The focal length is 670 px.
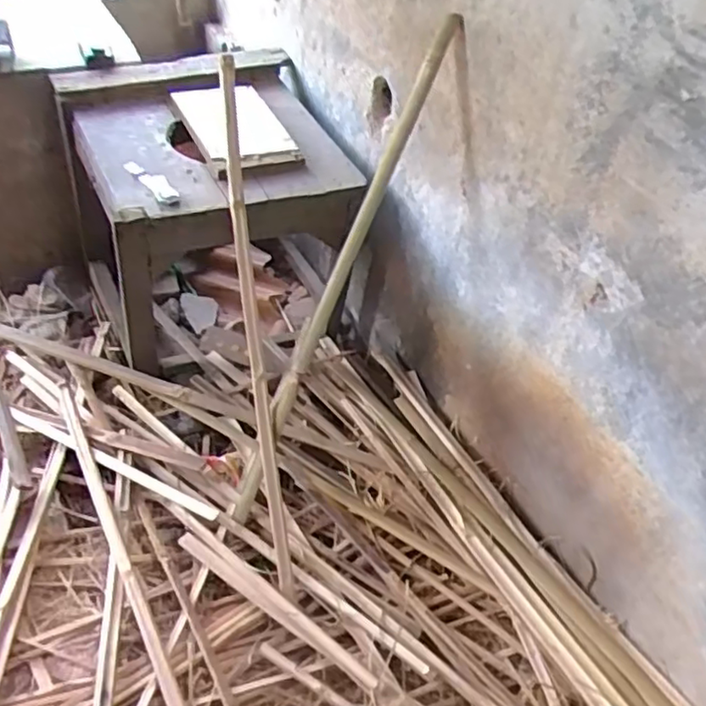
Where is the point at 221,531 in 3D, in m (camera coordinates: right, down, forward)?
(-0.203, 0.276, 1.032)

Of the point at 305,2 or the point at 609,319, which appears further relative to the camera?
the point at 305,2

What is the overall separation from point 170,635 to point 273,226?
0.631 metres

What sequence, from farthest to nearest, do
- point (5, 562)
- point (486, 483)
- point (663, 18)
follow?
point (486, 483) → point (5, 562) → point (663, 18)

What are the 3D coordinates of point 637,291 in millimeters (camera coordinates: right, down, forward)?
(329, -71, 772)

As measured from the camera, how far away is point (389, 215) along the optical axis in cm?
115.6

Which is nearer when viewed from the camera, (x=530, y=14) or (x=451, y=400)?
(x=530, y=14)

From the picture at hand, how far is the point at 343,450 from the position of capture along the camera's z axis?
1132 millimetres

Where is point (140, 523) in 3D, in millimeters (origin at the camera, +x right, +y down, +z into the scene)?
(-332, 266, 1043)

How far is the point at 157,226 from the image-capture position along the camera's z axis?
38.56 inches

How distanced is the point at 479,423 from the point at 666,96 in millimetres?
605

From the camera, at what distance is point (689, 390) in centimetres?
75.1

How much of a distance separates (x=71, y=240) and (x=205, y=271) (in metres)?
0.285

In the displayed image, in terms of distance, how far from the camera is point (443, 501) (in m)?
1.084

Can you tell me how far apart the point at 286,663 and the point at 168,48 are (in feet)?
4.156

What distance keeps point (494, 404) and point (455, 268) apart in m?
0.231

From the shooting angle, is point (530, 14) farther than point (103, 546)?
No

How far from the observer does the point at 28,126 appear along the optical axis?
3.693ft

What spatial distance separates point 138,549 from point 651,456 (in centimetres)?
74.5

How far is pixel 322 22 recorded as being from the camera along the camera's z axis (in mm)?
1136

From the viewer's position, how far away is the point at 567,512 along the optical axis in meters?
1.004

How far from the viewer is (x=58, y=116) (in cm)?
110.4

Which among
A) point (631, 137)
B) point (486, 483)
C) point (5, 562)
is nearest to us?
point (631, 137)
